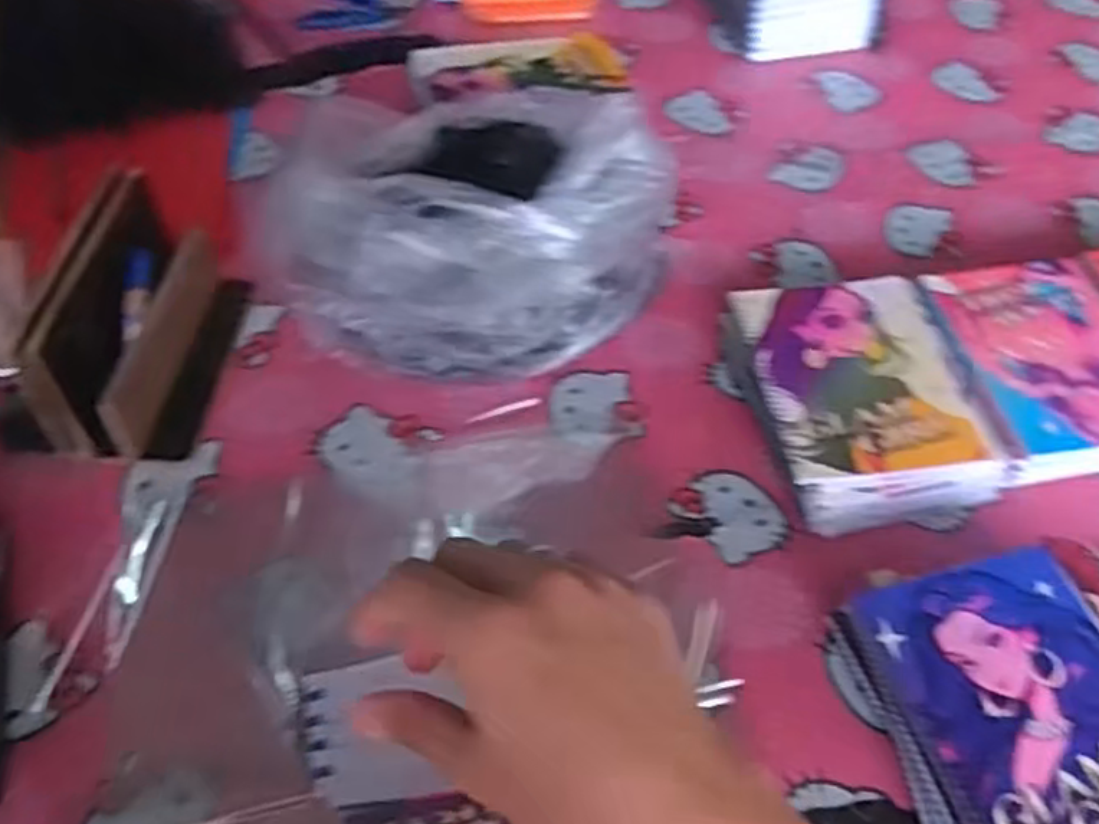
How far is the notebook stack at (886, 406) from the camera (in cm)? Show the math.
Opposite edges: (806, 287), (924, 519)
True span ≈ 20.3 cm
Span in the image = sqrt((924 - 806)^2 + (519 - 287)^2) = 260 px
Focal length ≈ 990 px
Depth = focal length * true span / span in the image = 990 * 20.3 / 260 = 77.3 cm
